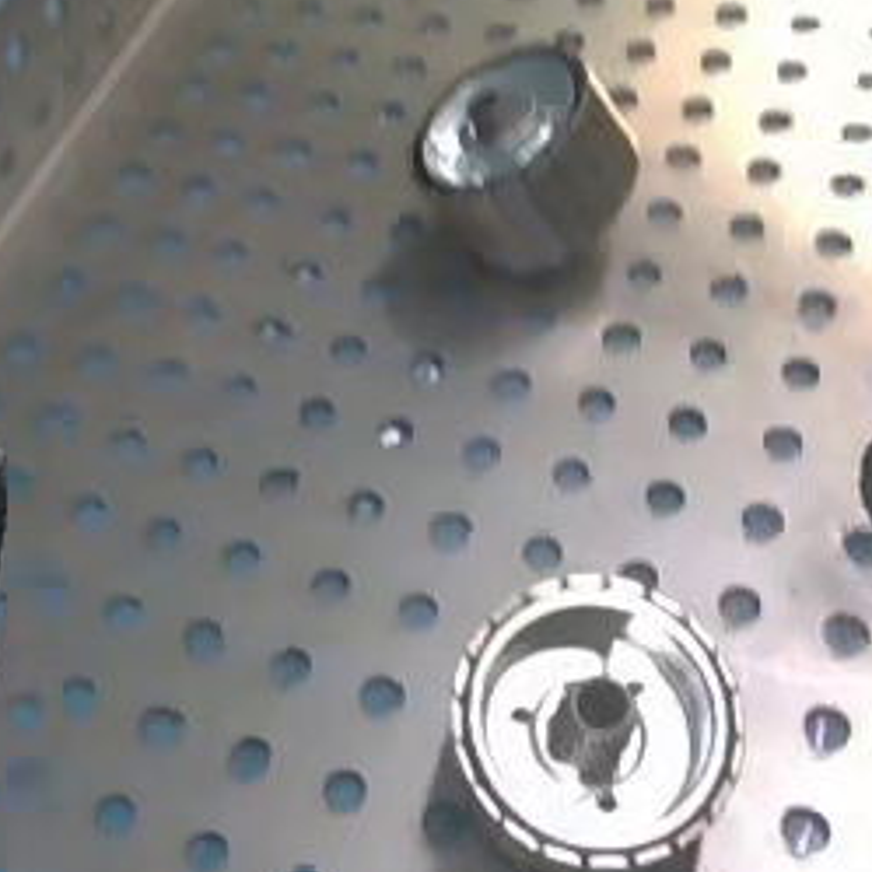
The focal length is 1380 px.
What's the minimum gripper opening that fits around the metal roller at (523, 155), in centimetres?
About 3.4 centimetres across.
